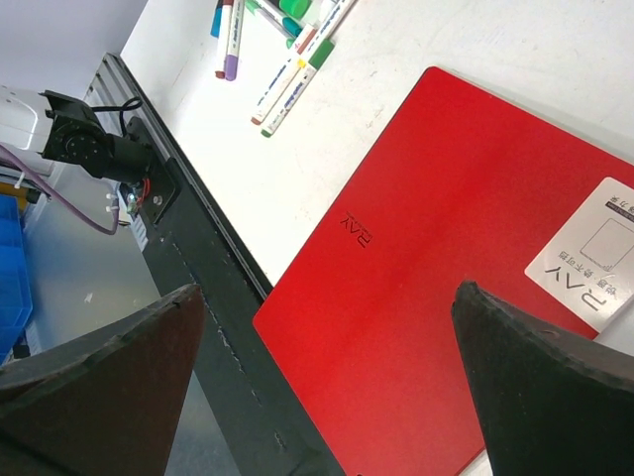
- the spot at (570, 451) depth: 7.6 centimetres
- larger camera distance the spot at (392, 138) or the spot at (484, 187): The spot at (392, 138)
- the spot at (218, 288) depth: 50.3 centimetres
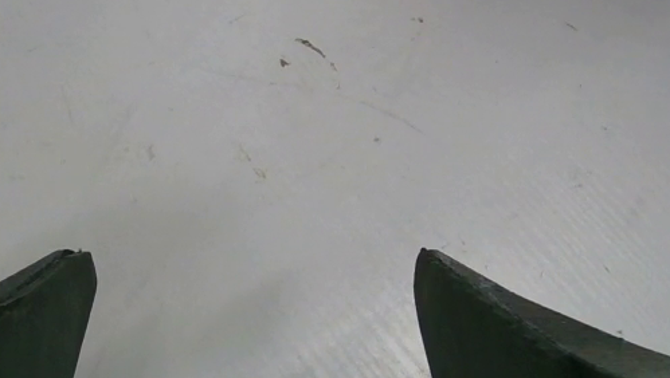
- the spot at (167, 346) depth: 22.6 centimetres
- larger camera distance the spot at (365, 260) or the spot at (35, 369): The spot at (365, 260)
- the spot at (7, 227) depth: 24.1 centimetres
